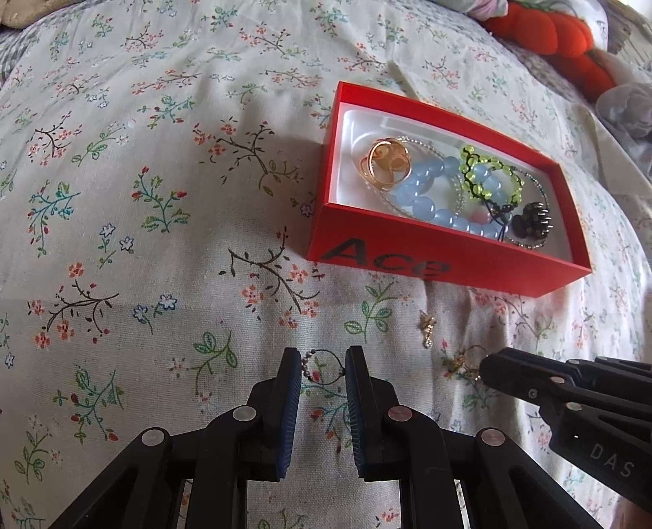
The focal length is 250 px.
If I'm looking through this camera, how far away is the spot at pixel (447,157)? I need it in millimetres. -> 162
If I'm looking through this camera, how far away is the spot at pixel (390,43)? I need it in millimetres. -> 287
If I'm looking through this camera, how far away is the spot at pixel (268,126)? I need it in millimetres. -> 191
